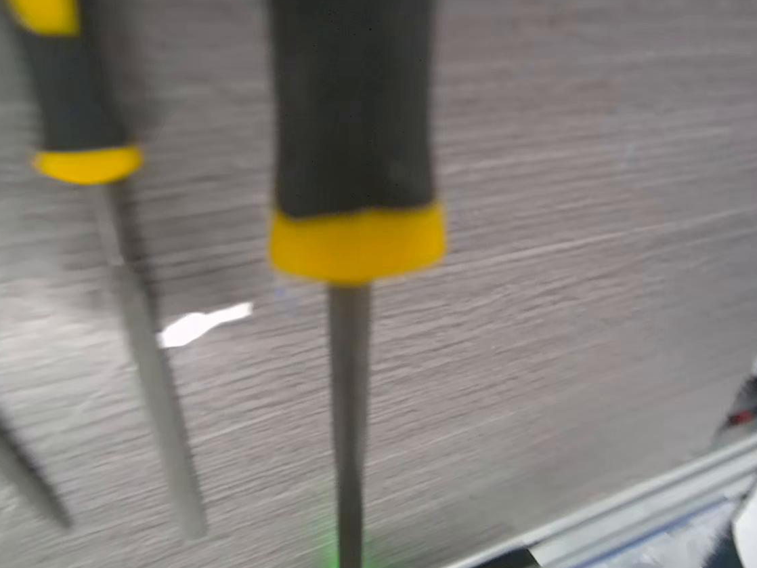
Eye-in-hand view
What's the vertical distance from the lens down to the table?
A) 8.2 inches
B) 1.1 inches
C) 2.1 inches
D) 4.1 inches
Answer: D) 4.1 inches
